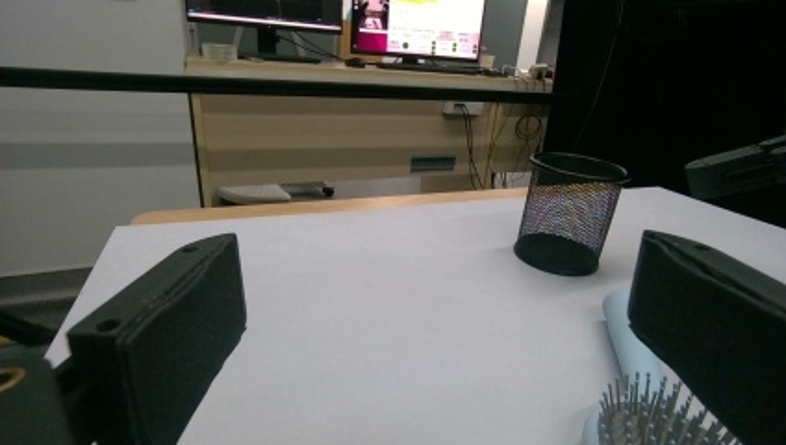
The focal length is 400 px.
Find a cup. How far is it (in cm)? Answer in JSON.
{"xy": [577, 180], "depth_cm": 34.2}
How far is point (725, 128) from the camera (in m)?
1.257
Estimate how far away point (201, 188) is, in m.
1.405
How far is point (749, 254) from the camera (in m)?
0.451
